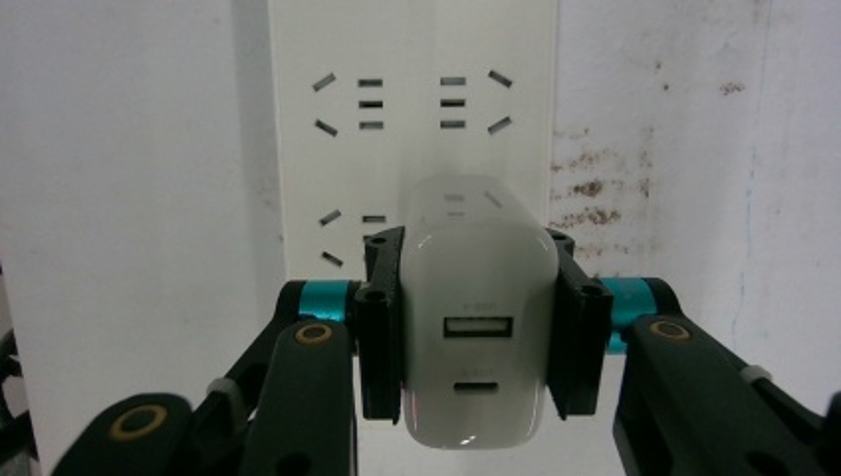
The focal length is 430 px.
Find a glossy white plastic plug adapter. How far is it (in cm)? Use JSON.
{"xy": [480, 254], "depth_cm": 8.0}
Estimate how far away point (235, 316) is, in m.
0.18
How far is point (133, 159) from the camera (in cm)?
16.9
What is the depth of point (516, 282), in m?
0.08
